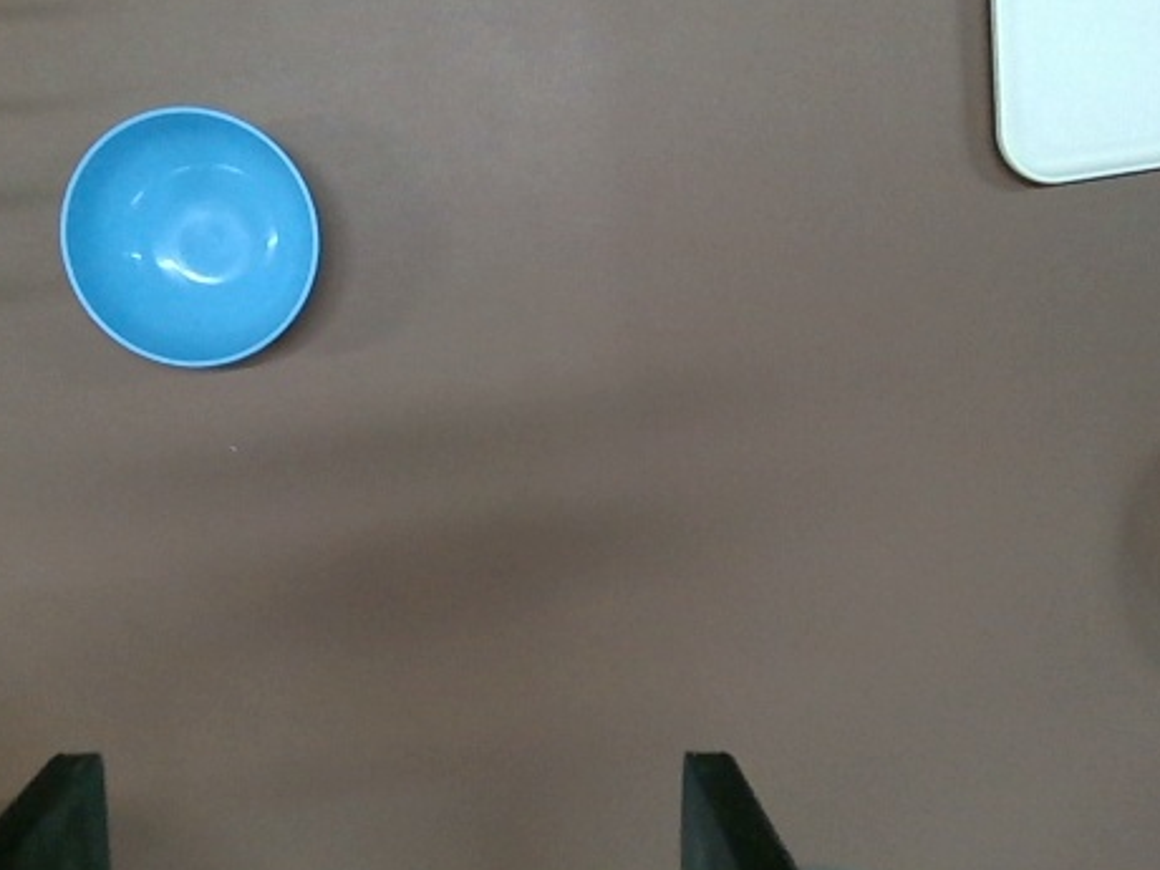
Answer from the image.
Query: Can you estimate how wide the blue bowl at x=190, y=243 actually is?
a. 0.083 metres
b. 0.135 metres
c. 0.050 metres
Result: b
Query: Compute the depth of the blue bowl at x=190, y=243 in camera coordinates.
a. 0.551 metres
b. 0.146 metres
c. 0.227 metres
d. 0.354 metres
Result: a
